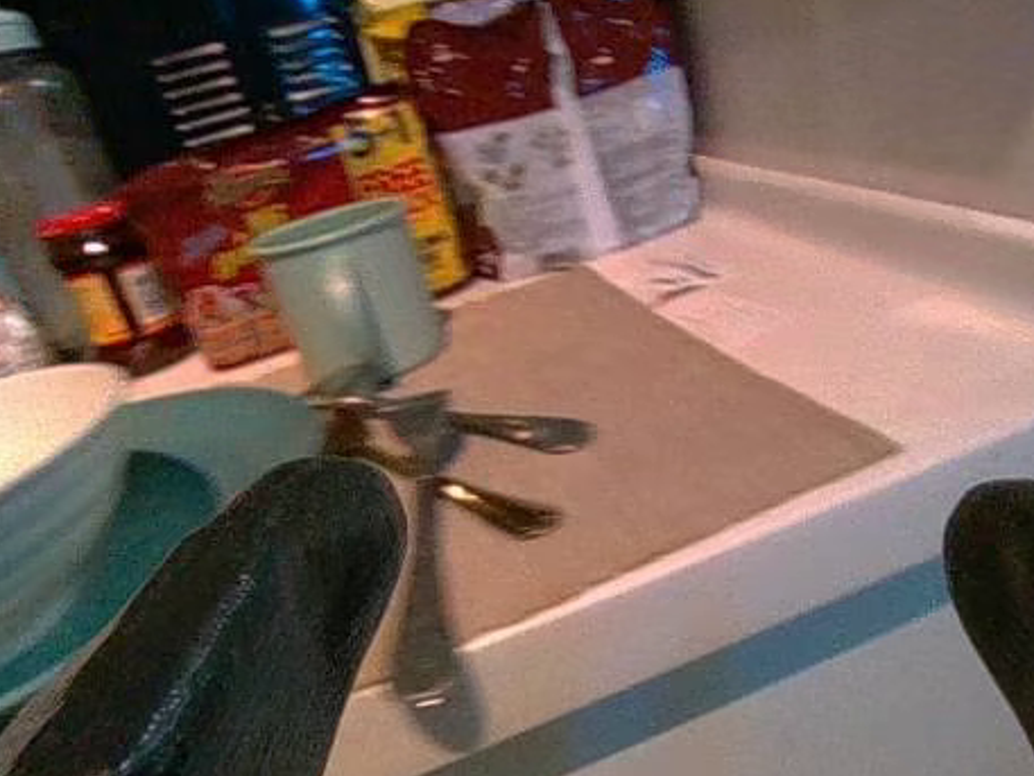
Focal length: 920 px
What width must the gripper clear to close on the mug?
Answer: 7.4 centimetres, roughly.
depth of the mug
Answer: 44.5 centimetres, roughly.
